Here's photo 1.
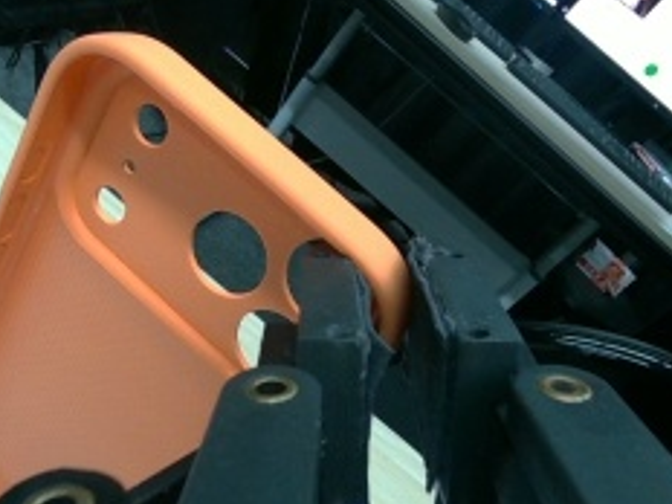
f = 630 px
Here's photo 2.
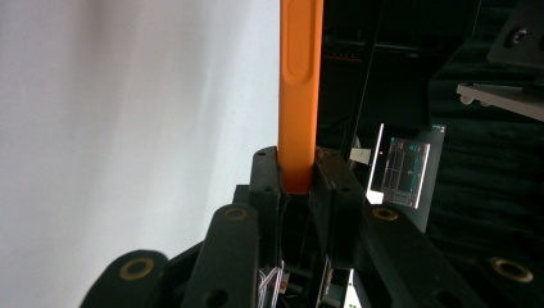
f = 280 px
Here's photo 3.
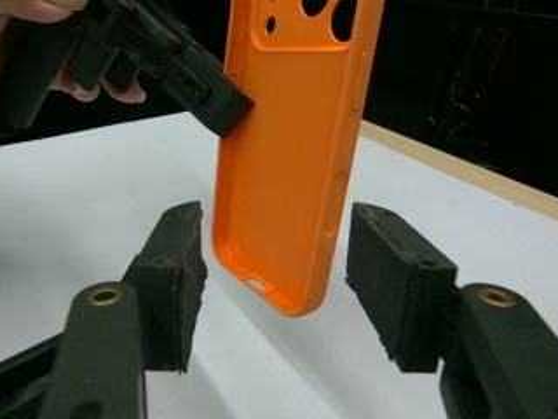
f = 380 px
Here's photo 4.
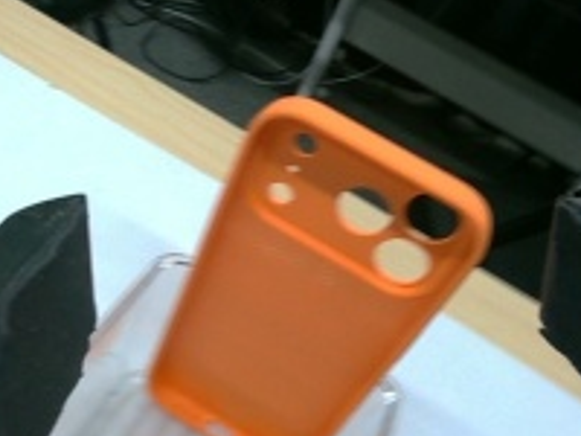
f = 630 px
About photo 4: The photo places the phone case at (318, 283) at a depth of 8.2 inches.
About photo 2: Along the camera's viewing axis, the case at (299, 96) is 3.4 inches out.
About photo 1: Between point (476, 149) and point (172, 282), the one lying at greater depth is point (476, 149).
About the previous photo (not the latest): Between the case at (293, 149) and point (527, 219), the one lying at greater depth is point (527, 219).
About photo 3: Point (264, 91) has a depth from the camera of 6.6 inches.
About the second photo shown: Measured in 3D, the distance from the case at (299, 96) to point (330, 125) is 71.2 inches.
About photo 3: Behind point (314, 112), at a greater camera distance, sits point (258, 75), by 0.9 inches.
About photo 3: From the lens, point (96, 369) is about 1.9 inches away.
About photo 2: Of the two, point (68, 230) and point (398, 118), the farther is point (398, 118).
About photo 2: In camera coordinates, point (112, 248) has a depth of 6.3 inches.
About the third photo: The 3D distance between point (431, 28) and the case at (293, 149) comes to 63.4 inches.
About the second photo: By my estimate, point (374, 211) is 2.9 inches from the camera.
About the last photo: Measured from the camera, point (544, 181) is 79.9 inches away.
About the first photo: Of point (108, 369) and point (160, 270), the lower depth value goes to point (160, 270).
